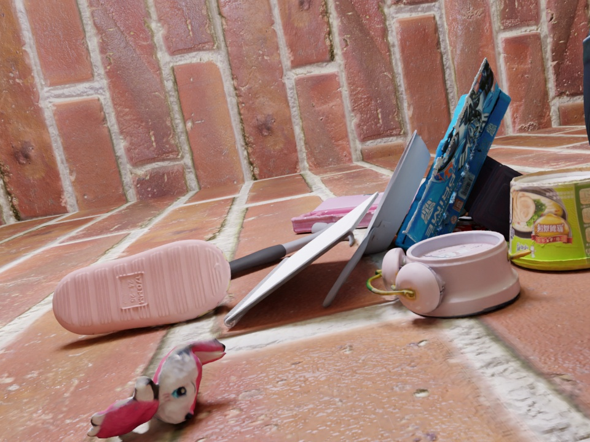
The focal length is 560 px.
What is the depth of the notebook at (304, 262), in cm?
69.9
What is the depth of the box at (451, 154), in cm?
74.2
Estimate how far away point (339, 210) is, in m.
1.091
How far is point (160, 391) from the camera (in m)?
0.393
